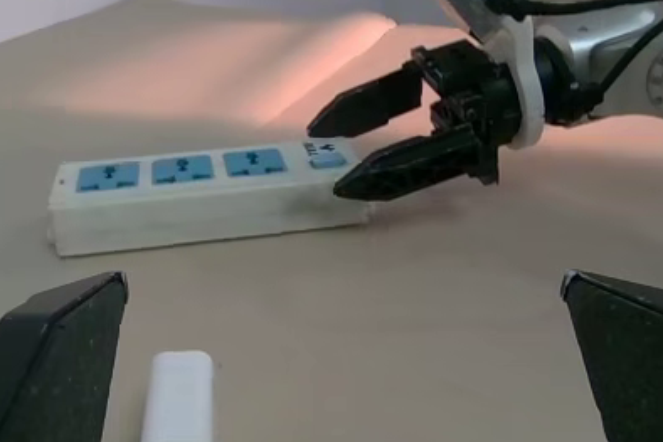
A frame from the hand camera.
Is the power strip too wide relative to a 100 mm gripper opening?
No
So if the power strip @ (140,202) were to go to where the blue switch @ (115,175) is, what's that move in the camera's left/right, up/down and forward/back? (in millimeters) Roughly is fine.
Left by 18 mm, up by 17 mm, forward by 16 mm
